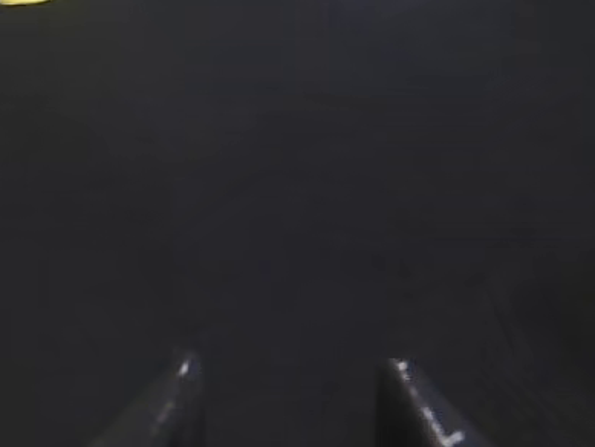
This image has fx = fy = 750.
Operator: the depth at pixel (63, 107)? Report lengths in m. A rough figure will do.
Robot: The depth is 0.37m.
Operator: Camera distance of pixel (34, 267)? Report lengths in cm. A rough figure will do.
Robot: 32cm or so.
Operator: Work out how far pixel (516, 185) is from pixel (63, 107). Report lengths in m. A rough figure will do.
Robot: 0.22m or so.
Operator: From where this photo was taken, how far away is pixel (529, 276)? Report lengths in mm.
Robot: 324mm, roughly.
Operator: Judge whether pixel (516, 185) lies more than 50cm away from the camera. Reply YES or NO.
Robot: NO
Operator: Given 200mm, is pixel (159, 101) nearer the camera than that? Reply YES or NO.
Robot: NO
